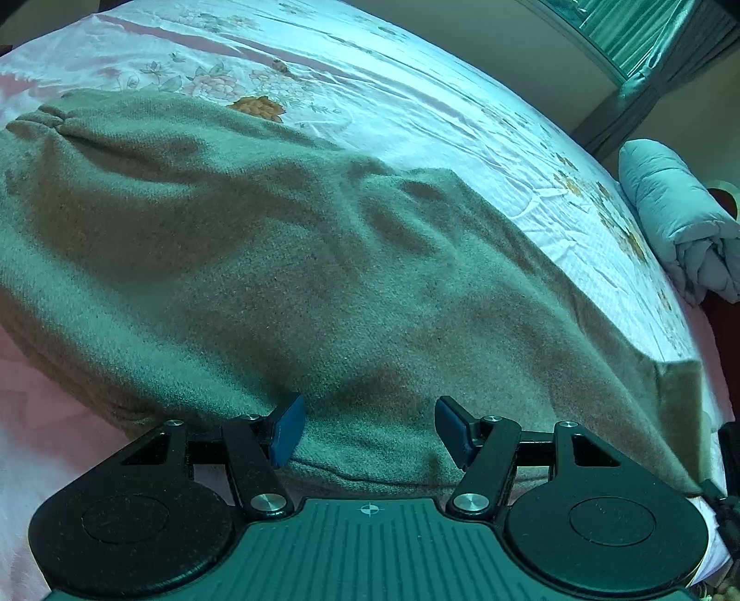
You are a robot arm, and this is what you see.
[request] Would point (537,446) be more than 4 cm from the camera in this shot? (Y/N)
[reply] Y
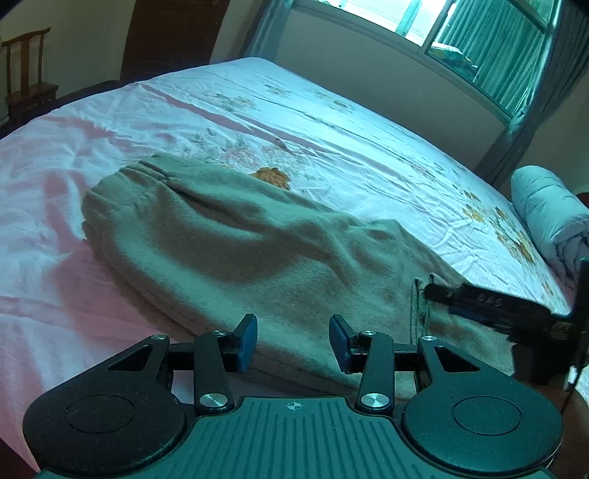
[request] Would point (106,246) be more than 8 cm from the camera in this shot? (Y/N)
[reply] Y
